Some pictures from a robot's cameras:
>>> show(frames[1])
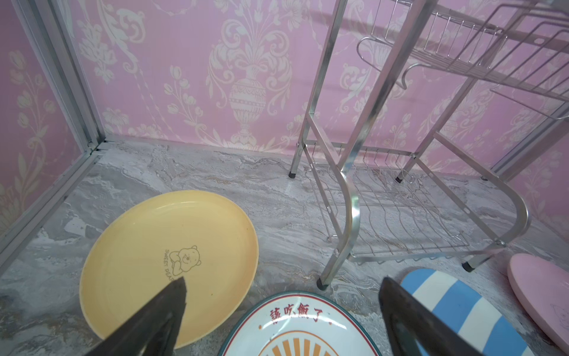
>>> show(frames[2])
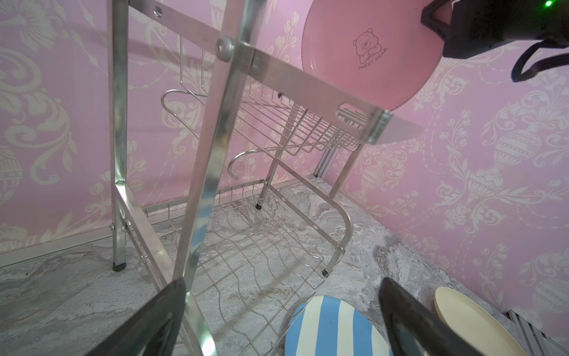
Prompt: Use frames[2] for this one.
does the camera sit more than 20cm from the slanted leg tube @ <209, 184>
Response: No

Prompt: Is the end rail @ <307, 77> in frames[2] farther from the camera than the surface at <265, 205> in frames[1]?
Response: No

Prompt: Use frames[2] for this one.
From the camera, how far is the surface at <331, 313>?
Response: 36.9cm

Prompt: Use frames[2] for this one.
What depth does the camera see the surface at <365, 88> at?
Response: 31.4cm

